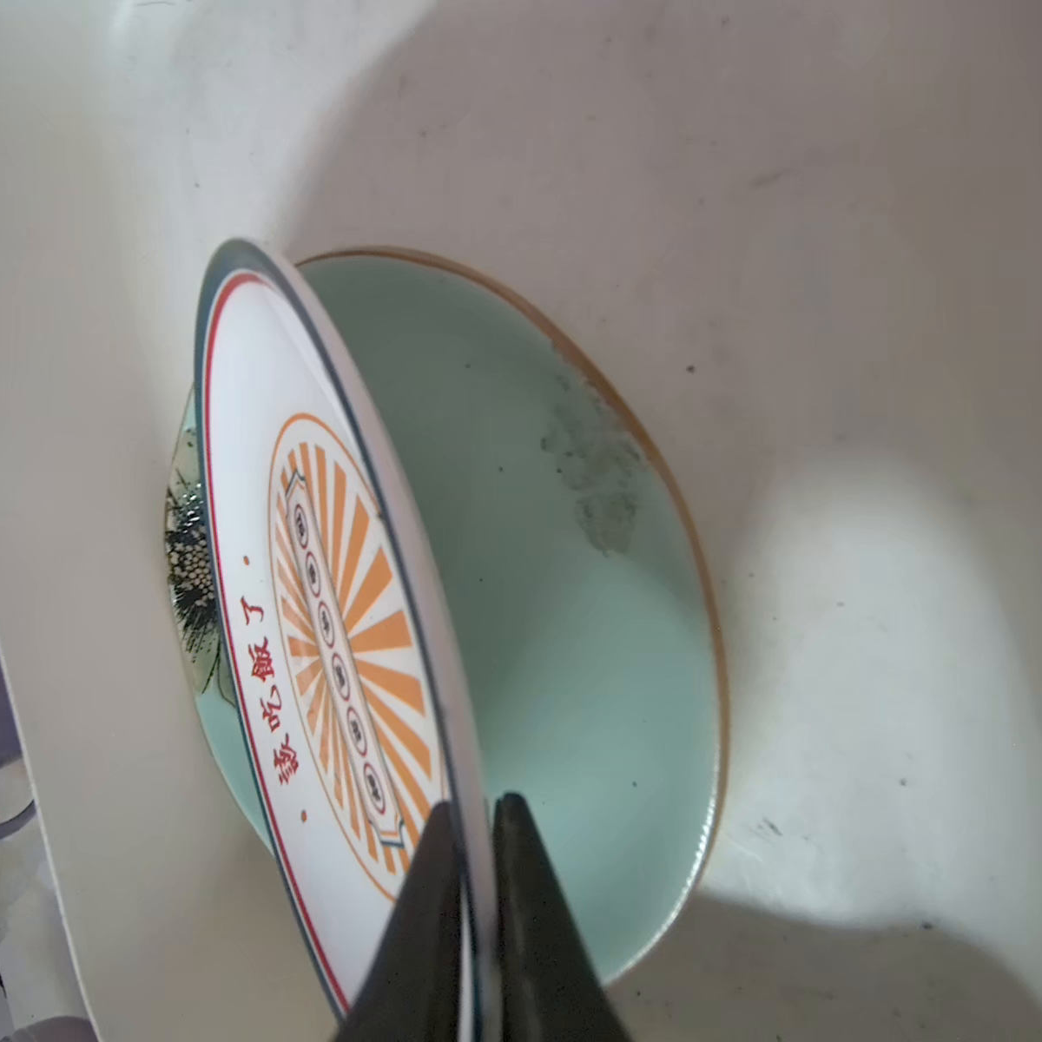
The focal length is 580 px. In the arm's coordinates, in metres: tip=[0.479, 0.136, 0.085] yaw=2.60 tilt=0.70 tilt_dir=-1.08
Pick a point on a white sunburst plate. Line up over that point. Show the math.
White sunburst plate: at (332, 612)
Going straight down, the gripper lands at: (594, 711)
Error right in the picture ≈ -0.068 m
Error up in the picture ≈ 0.013 m
Picture right, in the arm's axes = (cos(yaw), sin(yaw)) = (cos(2.60), sin(2.60)) = (-0.857, 0.516)
Picture up, in the arm's axes = (-sin(yaw), cos(yaw)) = (-0.516, -0.857)
Move = error right × picture right + error up × picture up = -0.068 × (-0.857, 0.516) + 0.013 × (-0.516, -0.857) = (0.052, -0.046) m
Goal = tip + move = (0.479, 0.136) + (0.052, -0.046) = (0.531, 0.090) m
Length of the move = √(0.052² + (-0.046)²) = 0.069 m
Already lined up (within 0.02 m)? 0.069 ≥ 0.02, so no
